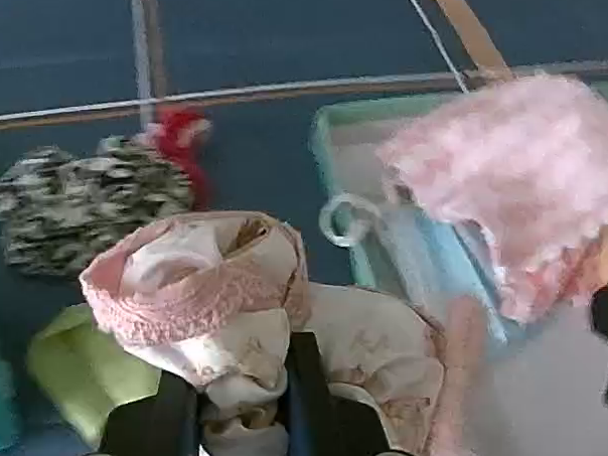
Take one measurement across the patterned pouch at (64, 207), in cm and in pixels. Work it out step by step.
Actual span: about 8.4 cm
Endpoints: (0, 246), (158, 152)
Span in the image = sqrt((158 - 0)^2 + (246 - 152)^2) = 184 px
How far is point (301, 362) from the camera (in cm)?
10.6
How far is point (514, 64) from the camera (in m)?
0.393
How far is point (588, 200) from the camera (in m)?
0.251
